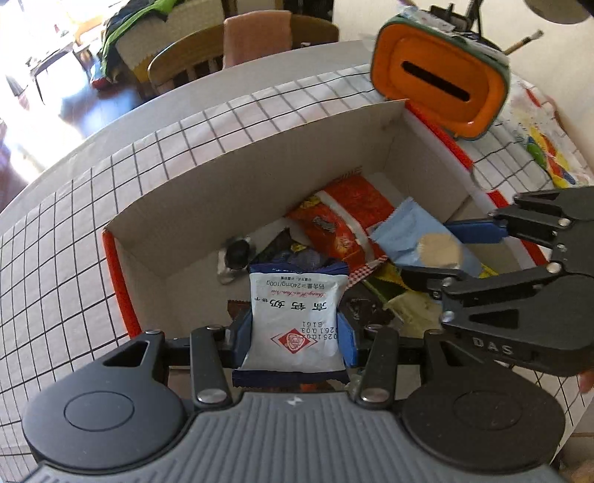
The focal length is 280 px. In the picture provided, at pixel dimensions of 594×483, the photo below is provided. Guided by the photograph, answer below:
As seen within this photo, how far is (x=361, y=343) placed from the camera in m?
0.098

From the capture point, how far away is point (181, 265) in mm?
249

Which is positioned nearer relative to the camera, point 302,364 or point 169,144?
point 302,364

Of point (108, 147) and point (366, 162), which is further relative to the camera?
point (108, 147)

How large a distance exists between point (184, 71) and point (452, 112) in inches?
21.52

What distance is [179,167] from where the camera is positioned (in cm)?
31.3

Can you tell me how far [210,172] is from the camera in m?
0.187

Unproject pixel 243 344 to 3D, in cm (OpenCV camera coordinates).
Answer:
(-2.2, 4.2, 11.3)

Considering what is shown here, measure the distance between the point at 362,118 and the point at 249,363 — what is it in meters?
0.205

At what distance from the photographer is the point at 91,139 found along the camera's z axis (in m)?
0.348

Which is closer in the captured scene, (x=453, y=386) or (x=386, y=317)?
(x=453, y=386)

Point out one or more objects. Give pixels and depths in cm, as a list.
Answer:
- checked tablecloth (92, 207): 29.2 cm
- white milk-candy packet (294, 316): 14.6 cm
- cardboard box (259, 163): 20.4 cm

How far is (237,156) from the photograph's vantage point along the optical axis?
188 millimetres

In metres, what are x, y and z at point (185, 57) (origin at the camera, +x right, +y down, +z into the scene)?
(-0.238, -0.416, 0.469)

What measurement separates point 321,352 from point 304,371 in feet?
0.044

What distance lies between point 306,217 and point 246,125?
179 millimetres

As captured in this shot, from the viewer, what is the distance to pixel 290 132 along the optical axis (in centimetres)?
19.3

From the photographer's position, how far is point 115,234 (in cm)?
16.9
